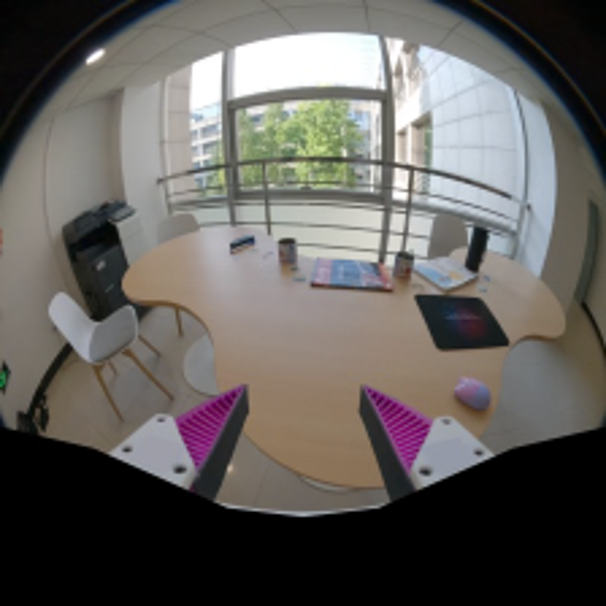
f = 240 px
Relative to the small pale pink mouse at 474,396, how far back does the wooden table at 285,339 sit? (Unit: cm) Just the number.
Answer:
21.3
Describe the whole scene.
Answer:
A curvy light wooden table holds two mugs, a flat colourful item that looks like a book or box, a dark mouse mat, a pale pink mouse and a few other small things. White chairs and a black printer stand around it, and a large window behind a metal railing shows trees and buildings. Two gripper fingers with magenta ribbed insides reach in from the bottom.
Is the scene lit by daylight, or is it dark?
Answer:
Bright daylight from the window
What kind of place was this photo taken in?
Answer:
It looks like an office or meeting room with a large window.
